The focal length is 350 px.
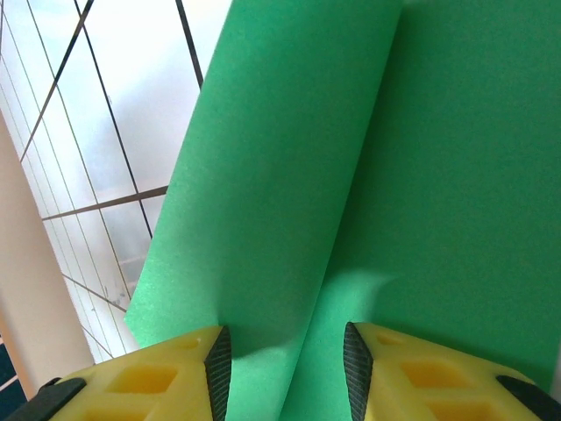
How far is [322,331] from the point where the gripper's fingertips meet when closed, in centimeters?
2.0

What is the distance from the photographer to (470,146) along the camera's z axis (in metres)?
0.064

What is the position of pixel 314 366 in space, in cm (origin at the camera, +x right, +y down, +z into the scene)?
(1.1, 5.1, 11.5)

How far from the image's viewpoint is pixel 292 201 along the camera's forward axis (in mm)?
79

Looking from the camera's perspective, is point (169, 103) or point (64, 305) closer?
point (169, 103)

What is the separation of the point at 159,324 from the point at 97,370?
23mm

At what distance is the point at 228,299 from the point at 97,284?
1.179 ft

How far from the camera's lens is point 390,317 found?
8.8cm

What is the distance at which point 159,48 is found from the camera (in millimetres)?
137

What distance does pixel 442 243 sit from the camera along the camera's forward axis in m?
0.074

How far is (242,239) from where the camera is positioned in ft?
0.269

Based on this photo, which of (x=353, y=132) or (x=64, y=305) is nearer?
(x=353, y=132)

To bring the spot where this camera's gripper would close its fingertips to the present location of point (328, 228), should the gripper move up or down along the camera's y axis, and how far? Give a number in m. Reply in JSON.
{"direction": "up", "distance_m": 0.031}

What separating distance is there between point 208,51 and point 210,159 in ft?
0.180

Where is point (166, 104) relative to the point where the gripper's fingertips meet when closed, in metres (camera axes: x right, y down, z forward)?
(-0.051, -0.081, 0.053)

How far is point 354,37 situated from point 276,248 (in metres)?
0.048

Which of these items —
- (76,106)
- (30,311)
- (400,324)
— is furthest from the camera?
(30,311)

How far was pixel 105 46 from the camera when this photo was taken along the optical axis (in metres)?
0.175

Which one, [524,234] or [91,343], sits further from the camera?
[91,343]

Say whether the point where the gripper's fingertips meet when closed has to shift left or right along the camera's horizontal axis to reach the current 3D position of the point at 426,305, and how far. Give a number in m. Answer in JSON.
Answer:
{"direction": "right", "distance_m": 0.032}

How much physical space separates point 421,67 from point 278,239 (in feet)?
0.154

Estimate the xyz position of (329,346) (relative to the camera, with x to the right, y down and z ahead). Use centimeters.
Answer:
(1.5, 4.1, 10.8)

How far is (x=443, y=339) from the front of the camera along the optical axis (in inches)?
3.08

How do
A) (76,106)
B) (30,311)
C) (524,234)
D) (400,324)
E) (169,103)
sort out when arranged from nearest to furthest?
1. (524,234)
2. (400,324)
3. (169,103)
4. (76,106)
5. (30,311)

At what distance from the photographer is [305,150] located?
7.6 centimetres

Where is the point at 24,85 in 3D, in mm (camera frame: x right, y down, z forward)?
(-268, -135, 358)

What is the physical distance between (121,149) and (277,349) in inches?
6.38
